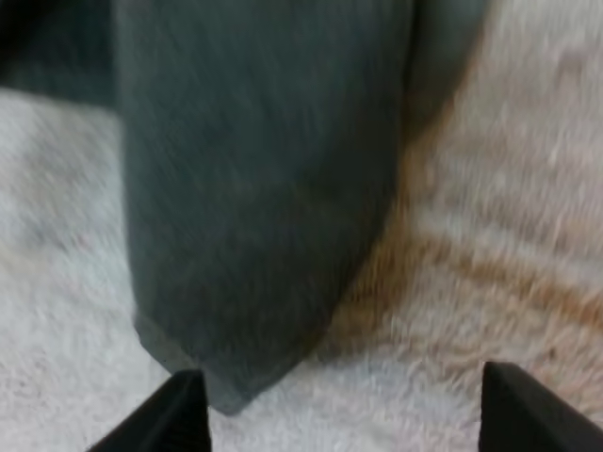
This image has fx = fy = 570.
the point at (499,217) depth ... 187 mm.
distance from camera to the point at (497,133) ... 185 mm.
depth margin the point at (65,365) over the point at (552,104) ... 40 mm.
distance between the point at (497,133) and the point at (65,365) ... 179 mm.
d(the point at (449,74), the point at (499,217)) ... 48 mm.
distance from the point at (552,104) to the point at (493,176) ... 28 mm.
